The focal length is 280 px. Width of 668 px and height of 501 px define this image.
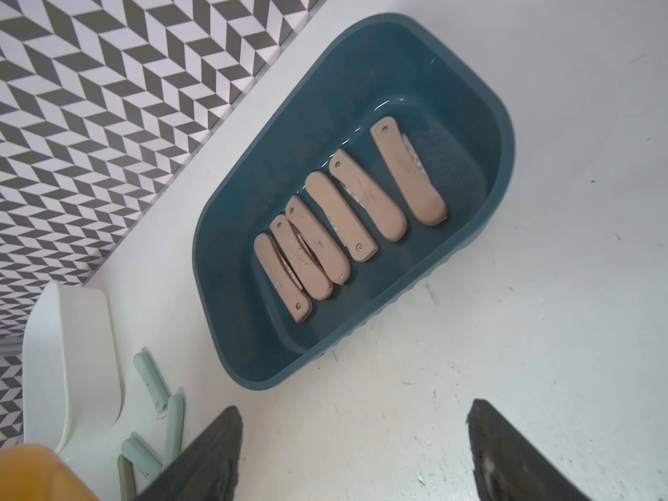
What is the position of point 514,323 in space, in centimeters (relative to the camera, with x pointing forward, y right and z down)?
(18.1, 11.5, 4.3)

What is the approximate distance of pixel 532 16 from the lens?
205mm

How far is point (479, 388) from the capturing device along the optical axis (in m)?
0.18

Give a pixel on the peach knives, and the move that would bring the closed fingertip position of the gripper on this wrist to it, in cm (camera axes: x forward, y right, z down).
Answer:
[340,214], offset (15.5, 0.4, -8.2)

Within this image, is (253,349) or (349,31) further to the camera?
(253,349)

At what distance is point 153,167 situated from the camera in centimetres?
43.1

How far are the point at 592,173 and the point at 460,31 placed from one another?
14.1 centimetres

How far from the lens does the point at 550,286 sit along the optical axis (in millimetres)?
175

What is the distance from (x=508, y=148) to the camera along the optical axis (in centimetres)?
14.8

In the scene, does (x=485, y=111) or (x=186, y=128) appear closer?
(x=485, y=111)

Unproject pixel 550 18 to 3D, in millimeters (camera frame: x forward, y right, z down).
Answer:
(199, 148, -148)

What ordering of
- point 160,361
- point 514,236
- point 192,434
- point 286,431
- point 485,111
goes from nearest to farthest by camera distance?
point 485,111 → point 514,236 → point 286,431 → point 192,434 → point 160,361

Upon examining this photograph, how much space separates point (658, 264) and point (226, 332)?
11.26 inches

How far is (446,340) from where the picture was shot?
0.20 metres

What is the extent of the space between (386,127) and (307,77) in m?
0.07

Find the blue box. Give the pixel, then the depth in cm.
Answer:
(349, 86), 23.8 cm

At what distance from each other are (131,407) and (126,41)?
41.4 centimetres

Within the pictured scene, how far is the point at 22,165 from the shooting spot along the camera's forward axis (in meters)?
0.36

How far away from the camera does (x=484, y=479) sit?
0.262 ft
